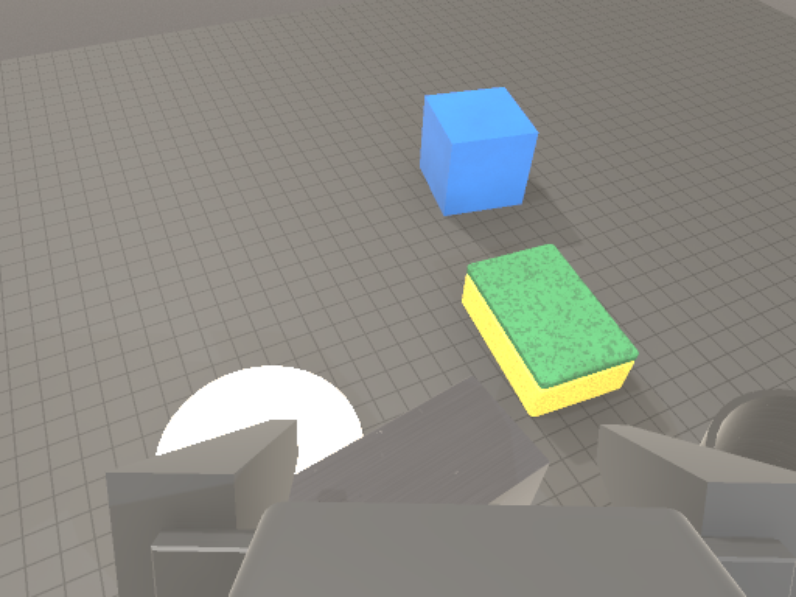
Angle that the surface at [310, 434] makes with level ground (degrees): 0
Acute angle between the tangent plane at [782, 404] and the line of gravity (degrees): 7
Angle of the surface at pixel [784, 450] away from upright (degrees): 6
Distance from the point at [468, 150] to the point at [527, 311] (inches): 5
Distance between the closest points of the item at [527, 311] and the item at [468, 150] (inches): 3
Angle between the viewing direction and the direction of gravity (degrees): 42
